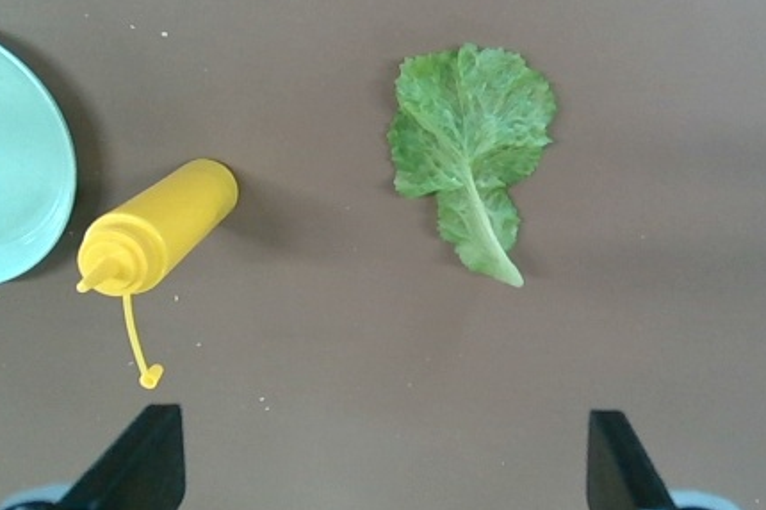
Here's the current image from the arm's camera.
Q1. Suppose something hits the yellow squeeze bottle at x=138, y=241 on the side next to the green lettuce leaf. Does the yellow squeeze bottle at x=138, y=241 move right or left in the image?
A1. left

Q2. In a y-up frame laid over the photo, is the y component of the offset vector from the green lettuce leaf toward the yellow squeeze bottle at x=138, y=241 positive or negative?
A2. negative

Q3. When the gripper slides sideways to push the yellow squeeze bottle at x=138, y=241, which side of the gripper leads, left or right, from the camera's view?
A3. left

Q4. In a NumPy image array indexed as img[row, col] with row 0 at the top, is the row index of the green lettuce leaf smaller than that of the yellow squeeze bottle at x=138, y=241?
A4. yes

